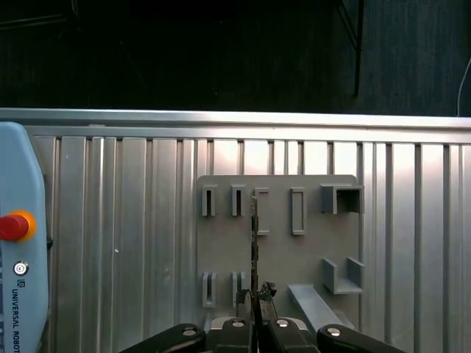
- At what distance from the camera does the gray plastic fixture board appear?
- 37.4 centimetres
